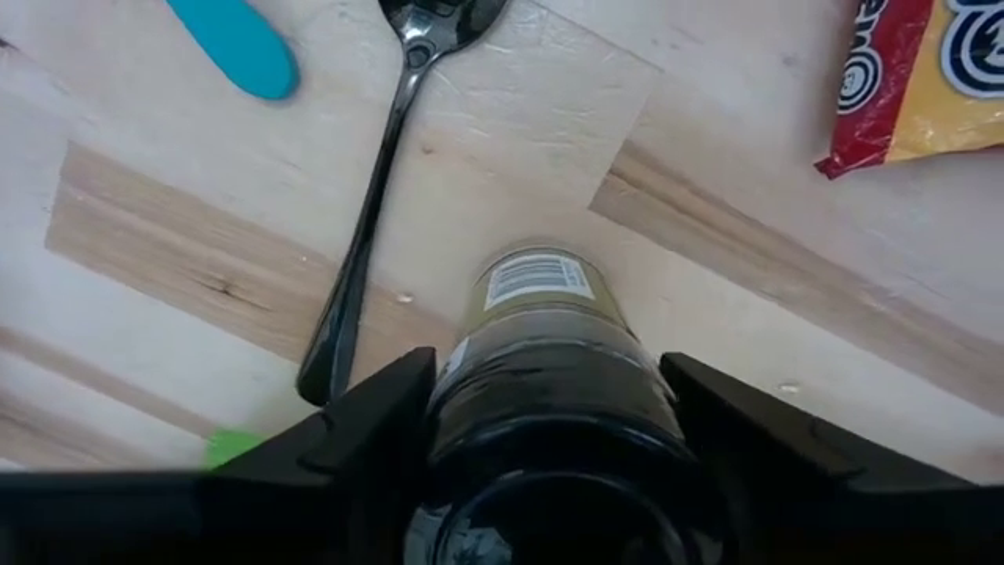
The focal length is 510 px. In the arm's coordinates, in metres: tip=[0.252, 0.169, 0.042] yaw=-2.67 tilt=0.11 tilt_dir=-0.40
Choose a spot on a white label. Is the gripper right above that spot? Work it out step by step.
White label: pixel (531, 273)
Spot straight below the gripper: (552, 372)
Error right in the picture ≈ -0.005 m
Error up in the picture ≈ 0.017 m
Picture right, in the arm's axes = (cos(yaw), sin(yaw)) = (cos(-2.67), sin(-2.67)) = (-0.891, -0.454)
Picture up, in the arm's axes = (-sin(yaw), cos(yaw)) = (0.454, -0.891)
Move = error right × picture right + error up × picture up = -0.005 × (-0.891, -0.454) + 0.017 × (0.454, -0.891) = (0.012, -0.013) m
New position = tip + move = (0.252, 0.169) + (0.012, -0.013) = (0.264, 0.156) m
Distance to move = √(0.012² + (-0.013)²) = 0.018 m
Lined up (within 0.02 m)? 0.018 < 0.02, so yes
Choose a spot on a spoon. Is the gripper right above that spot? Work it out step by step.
Spoon: pixel (436, 25)
Spot straight below the gripper: (552, 372)
Error right in the picture ≈ -0.032 m
Error up in the picture ≈ 0.078 m
Picture right, in the arm's axes = (cos(yaw), sin(yaw)) = (cos(-2.67), sin(-2.67)) = (-0.891, -0.454)
Picture up, in the arm's axes = (-sin(yaw), cos(yaw)) = (0.454, -0.891)
Move = error right × picture right + error up × picture up = -0.032 × (-0.891, -0.454) + 0.078 × (0.454, -0.891) = (0.064, -0.055) m
New position = tip + move = (0.252, 0.169) + (0.064, -0.055) = (0.316, 0.114) m
Distance to move = √(0.064² + (-0.055)²) = 0.084 m
Lined up (within 0.02 m)? 0.084 ≥ 0.02, so no
